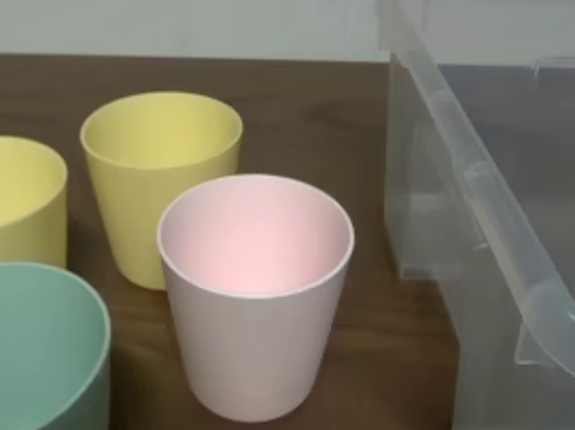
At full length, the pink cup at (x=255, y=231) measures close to 4 inches.
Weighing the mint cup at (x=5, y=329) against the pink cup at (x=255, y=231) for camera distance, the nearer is the mint cup.
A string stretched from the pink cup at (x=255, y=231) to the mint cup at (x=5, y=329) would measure 4 inches.
